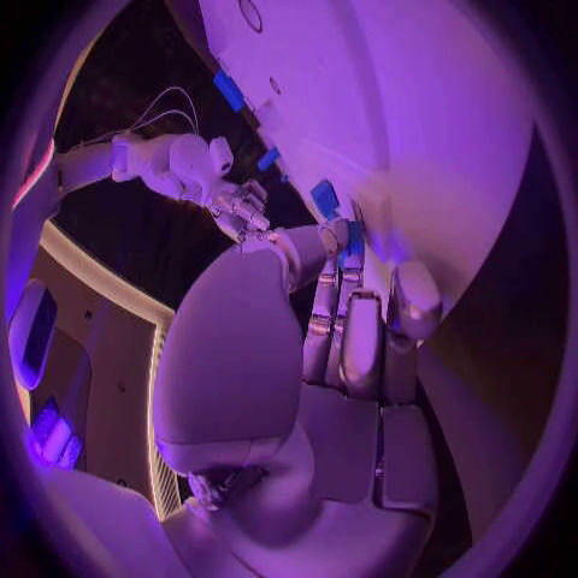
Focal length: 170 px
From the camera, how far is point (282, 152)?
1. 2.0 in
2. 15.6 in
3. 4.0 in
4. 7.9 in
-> 4.
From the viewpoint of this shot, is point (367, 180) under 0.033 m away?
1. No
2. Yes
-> 1.
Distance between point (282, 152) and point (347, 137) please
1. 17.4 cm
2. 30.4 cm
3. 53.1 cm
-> 1.
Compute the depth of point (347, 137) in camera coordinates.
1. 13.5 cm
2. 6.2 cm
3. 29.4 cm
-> 2.
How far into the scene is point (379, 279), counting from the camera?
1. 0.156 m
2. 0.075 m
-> 1.
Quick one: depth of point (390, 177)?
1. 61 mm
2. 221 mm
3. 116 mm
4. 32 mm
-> 1.
